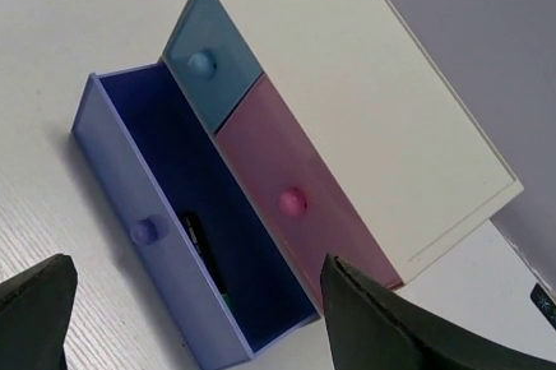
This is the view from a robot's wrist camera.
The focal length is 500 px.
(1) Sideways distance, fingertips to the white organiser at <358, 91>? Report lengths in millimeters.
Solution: 101 mm to the right
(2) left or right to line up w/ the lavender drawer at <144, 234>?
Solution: left
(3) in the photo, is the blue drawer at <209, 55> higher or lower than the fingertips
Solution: higher
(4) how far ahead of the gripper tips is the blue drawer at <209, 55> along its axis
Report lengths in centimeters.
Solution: 21.4 cm
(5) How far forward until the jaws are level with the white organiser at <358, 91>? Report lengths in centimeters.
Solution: 19.8 cm
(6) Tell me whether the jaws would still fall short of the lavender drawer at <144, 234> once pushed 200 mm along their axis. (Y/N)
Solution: N
